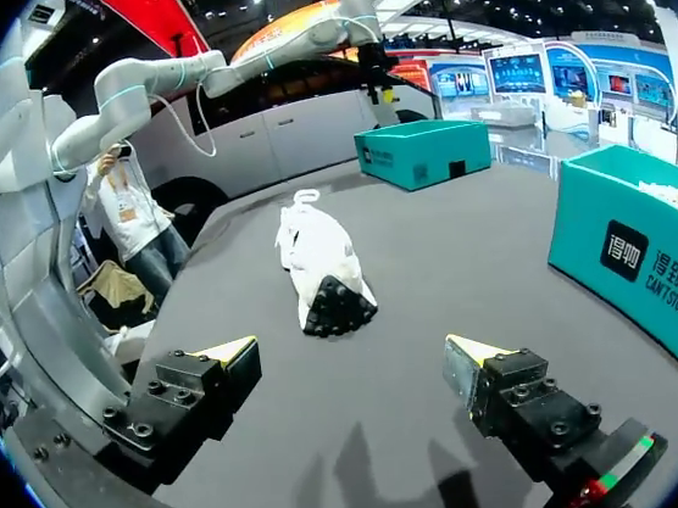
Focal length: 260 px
[request] From the viewpoint of this shot, is the spot at pixel <526, 134> under 2 metres away? (yes/no)
[reply] No
[request] At what distance from the camera does the spot at pixel <527, 76> appear?
[reply] 3.96 metres
[request] The spot at pixel <310, 414> and the spot at pixel <551, 100>: which one is nearer to the camera?
[reply] The spot at pixel <310, 414>
[request] Can you see whether the spot at pixel <545, 105> or the spot at pixel <367, 234> is farther from the camera?
[reply] The spot at pixel <545, 105>
